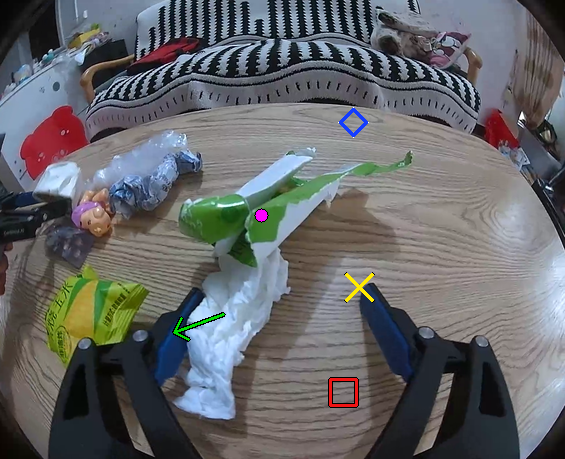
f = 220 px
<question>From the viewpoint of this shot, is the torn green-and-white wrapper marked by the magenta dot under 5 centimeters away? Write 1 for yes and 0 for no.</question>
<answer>0</answer>
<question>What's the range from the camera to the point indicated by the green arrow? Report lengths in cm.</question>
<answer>approx. 7.3 centimeters</answer>
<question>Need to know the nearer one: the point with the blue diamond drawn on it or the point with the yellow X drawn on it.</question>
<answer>the point with the yellow X drawn on it</answer>
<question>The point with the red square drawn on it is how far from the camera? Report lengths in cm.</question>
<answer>approx. 8.7 centimeters</answer>
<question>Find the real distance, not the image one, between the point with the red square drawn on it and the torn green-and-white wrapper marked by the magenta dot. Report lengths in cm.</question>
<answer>approx. 9.8 centimeters</answer>
